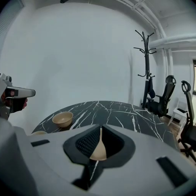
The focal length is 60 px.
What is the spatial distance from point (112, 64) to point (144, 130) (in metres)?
0.866

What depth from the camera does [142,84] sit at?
1040 millimetres

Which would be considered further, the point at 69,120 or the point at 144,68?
the point at 144,68

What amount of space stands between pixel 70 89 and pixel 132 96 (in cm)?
106.8

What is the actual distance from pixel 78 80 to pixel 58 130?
60.0 cm

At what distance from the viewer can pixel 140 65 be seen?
91.3cm

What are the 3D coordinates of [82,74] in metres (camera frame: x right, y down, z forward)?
(-0.201, -0.301, 0.696)

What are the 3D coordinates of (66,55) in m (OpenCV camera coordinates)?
(-0.402, -0.526, 0.575)

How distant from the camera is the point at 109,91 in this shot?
861mm

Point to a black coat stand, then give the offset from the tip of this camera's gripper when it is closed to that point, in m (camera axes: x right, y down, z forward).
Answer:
[145,57], offset (0.652, -0.605, 0.433)

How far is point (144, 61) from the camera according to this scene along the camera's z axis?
0.921 m

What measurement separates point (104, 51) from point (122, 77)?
48.6 centimetres

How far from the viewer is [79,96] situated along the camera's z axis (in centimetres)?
75.4

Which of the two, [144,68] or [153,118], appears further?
[144,68]

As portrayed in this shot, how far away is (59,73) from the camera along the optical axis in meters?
0.611

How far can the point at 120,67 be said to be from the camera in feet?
2.671

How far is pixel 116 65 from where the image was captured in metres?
0.791

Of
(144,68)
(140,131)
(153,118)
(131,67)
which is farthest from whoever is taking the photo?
(144,68)
